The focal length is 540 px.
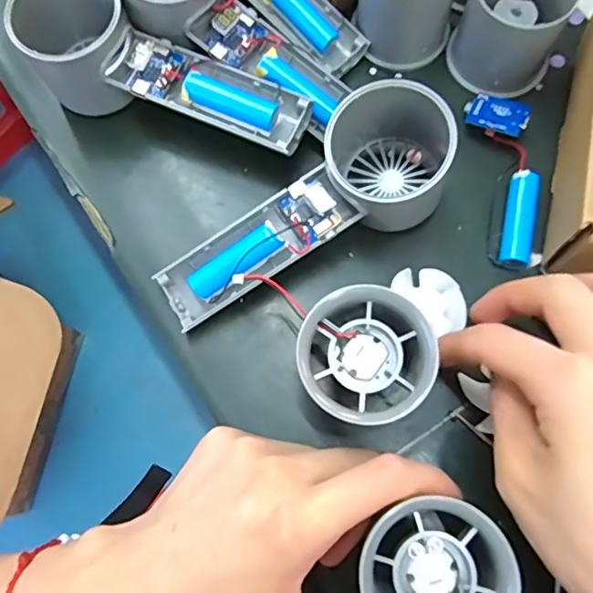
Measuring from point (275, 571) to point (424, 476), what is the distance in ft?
0.221

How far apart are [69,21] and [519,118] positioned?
240mm

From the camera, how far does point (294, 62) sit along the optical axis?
11.96 inches

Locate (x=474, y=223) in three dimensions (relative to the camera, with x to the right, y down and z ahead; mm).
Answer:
(98, -40, 298)

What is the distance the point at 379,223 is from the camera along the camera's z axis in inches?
11.30

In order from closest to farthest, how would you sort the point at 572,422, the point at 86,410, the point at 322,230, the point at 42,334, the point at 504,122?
1. the point at 572,422
2. the point at 322,230
3. the point at 504,122
4. the point at 42,334
5. the point at 86,410

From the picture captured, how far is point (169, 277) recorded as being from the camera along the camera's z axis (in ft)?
0.910

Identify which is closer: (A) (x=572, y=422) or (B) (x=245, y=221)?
(A) (x=572, y=422)

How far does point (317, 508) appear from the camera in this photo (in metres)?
0.202

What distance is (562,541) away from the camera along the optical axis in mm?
177

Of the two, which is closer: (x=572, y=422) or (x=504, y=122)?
(x=572, y=422)

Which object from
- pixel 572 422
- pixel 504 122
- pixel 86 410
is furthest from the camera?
pixel 86 410

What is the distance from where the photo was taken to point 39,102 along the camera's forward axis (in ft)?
1.066

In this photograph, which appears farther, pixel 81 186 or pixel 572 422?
pixel 81 186

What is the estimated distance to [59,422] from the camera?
1.010 metres

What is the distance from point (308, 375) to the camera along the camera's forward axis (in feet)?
0.748

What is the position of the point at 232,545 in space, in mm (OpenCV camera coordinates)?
(-24, 94, 205)

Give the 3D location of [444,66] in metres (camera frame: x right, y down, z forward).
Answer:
(0.086, -0.134, 0.317)

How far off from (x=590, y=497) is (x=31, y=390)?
0.638 meters

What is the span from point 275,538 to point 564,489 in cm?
10.2

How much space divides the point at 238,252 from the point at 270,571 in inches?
5.63

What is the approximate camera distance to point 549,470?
18.2 cm

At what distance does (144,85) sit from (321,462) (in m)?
0.209
